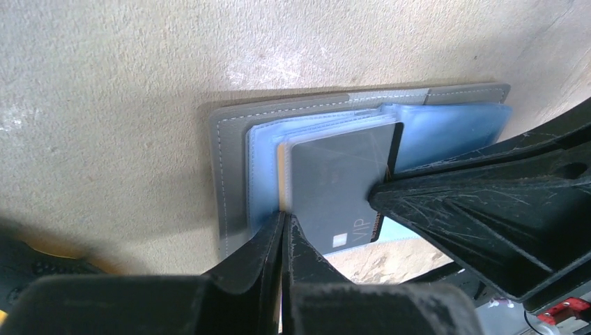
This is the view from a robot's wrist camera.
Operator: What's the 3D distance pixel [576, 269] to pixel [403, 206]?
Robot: 6.9 cm
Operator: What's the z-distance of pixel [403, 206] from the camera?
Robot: 14.8 cm
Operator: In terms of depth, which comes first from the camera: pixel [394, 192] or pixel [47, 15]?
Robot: Pixel [47, 15]
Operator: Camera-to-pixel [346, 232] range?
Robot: 17.0 cm
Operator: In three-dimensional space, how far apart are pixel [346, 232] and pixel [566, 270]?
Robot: 9.5 cm
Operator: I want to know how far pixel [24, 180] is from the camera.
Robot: 9.9 cm
